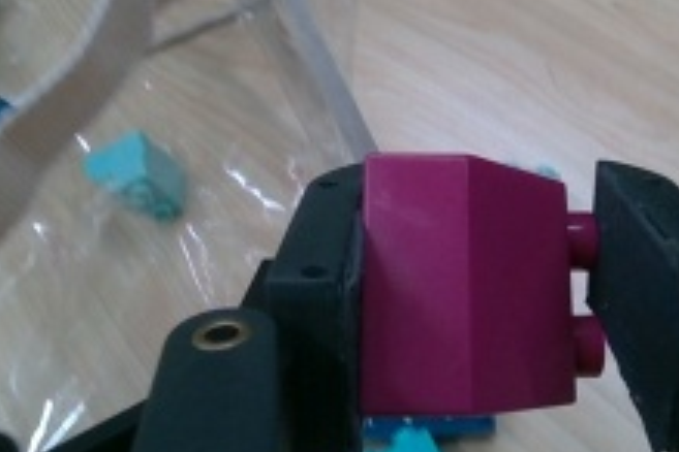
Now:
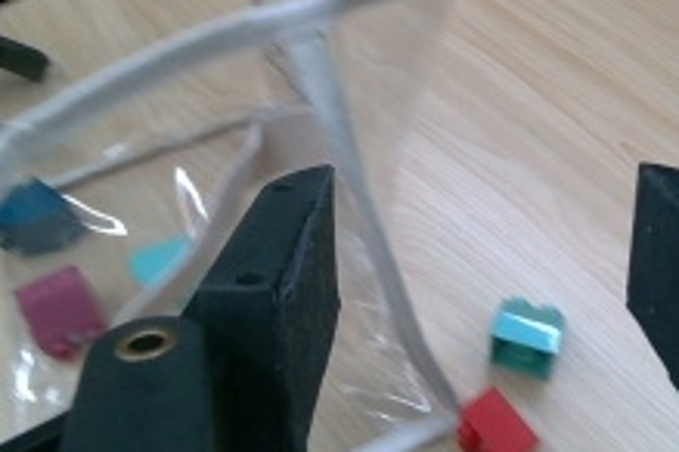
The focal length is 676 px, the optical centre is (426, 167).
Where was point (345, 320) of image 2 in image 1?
hidden
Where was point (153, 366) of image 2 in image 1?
on the gripper
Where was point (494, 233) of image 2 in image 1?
[480, 105]
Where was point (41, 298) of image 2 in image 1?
out of view
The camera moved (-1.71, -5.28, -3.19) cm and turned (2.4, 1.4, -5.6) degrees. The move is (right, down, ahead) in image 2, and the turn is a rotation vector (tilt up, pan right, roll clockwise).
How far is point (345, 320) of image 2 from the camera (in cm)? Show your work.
In image 1: hidden, so can't triangulate
Estimated depth ≈ 35.2 cm
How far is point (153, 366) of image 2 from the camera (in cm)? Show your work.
In image 1: it moves with the camera, so can't triangulate
Estimated depth ≈ 6.3 cm
